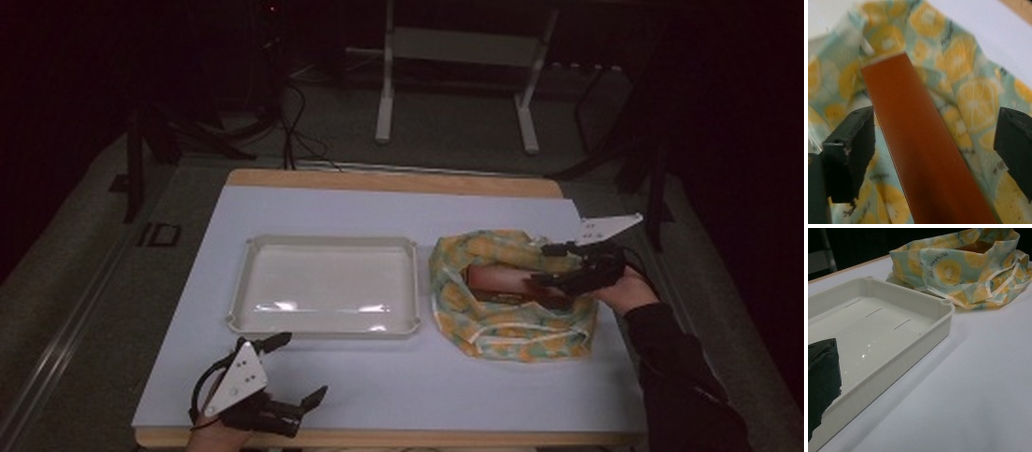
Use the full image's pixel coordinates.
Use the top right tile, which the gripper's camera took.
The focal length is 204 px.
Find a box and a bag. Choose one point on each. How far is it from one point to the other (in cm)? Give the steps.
Box: pixel (914, 121), depth ≈ 16.6 cm
Bag: pixel (970, 98), depth ≈ 18.0 cm
Gap across the image ≈ 5.3 cm
Depth gap = 18.0 − 16.6 = 1.4 cm
Straight-line distance = √(gap across the image² + depth gap²) = √(5.3² + 1.4²) = 5.5 cm
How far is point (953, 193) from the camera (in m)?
0.14
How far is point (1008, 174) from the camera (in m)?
0.14
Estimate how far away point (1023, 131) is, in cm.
7.7
